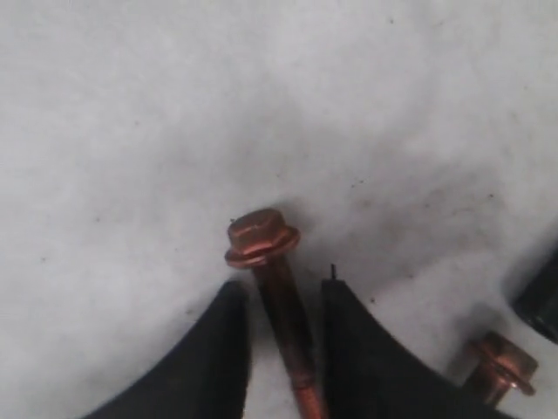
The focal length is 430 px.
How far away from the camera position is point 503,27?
13.0 centimetres

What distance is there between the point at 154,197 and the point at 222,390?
0.201 ft

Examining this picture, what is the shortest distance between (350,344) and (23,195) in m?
0.093

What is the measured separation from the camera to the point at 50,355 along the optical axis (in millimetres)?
121

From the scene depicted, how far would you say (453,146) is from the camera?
0.433 ft

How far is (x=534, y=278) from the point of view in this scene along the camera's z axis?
0.140 meters

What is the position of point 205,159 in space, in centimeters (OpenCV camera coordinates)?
(-2.1, -0.9, 12.1)

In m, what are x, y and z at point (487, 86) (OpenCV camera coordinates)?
(0.063, -0.031, 0.131)

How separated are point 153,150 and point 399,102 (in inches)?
2.86

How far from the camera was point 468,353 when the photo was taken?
0.140 metres

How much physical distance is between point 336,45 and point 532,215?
0.082 metres

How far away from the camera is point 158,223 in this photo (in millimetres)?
121

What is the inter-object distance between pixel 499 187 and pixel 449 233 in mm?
21

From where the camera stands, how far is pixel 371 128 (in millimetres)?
127

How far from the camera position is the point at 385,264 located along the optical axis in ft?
0.436

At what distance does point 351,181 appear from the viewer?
5.05 inches

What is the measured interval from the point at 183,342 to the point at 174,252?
1.65 inches

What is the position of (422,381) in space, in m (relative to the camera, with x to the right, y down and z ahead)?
(0.023, 0.031, 0.070)
